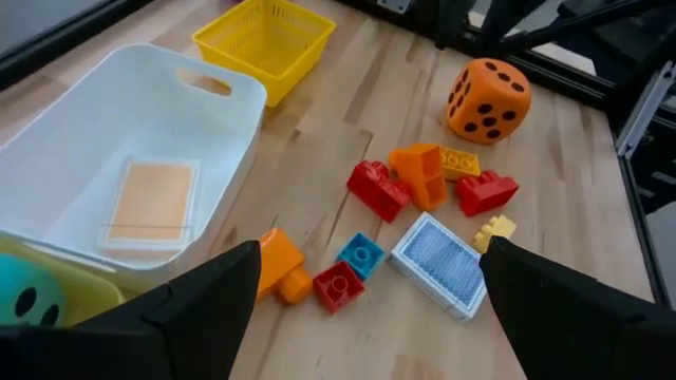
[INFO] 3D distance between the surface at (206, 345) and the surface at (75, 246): 26.9 cm
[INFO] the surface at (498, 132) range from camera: 44.5 cm
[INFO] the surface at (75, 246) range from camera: 27.0 cm
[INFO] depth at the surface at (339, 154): 39.5 cm
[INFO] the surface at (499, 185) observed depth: 38.5 cm
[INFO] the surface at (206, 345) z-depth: 7.3 cm
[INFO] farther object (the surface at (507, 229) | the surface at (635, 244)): the surface at (635, 244)
